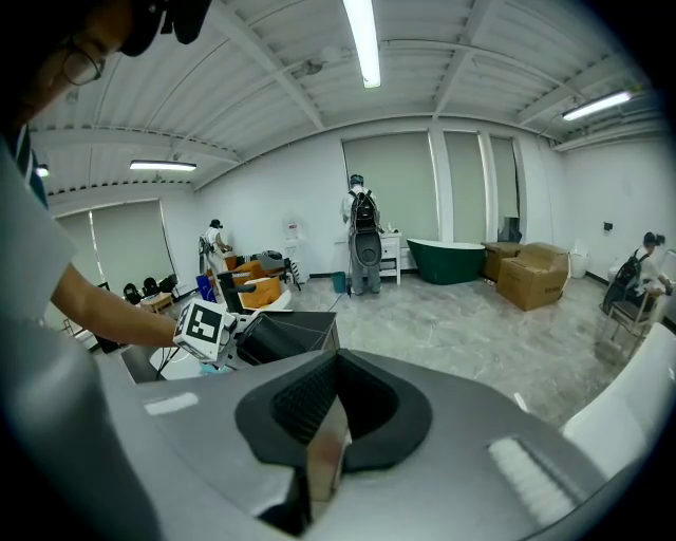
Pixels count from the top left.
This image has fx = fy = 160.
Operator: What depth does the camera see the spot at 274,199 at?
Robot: It's roughly 3.096 metres from the lens.
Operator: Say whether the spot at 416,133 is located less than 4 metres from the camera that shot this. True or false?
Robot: True.
